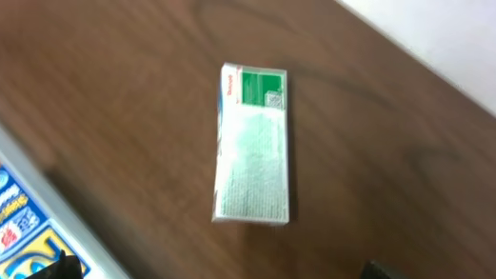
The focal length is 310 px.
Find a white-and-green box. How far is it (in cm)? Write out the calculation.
Position in the image: (252, 191)
Edges: (218, 142), (287, 145)
Span in pixels = √((287 - 218)² + (145 - 142)²) = 69 px
Physical span ≈ 5.0 cm
Depth = focal length × physical span / span in pixels = 310 × 5.0 / 69 = 22.5 cm
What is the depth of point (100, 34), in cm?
27.1
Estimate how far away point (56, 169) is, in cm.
23.2
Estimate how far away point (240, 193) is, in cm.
21.2
